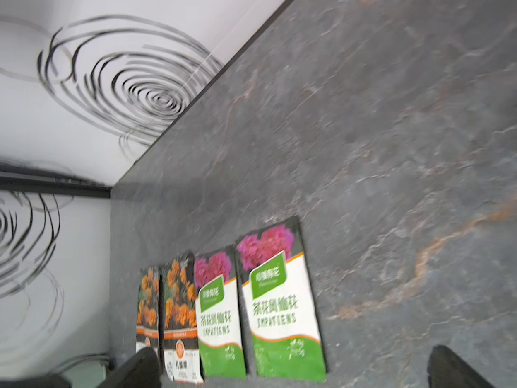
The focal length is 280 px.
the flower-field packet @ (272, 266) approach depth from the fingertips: 0.181 meters.
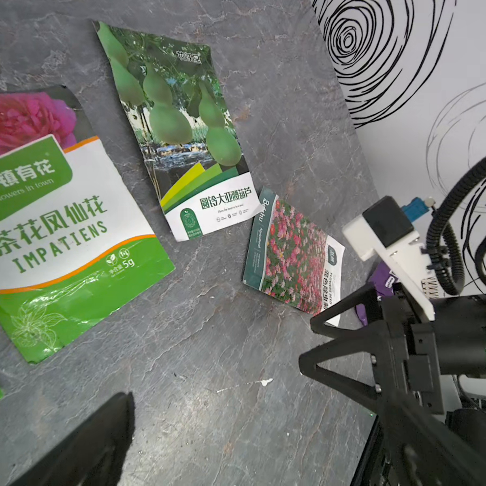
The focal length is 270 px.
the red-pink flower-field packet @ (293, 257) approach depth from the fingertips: 0.229 meters.
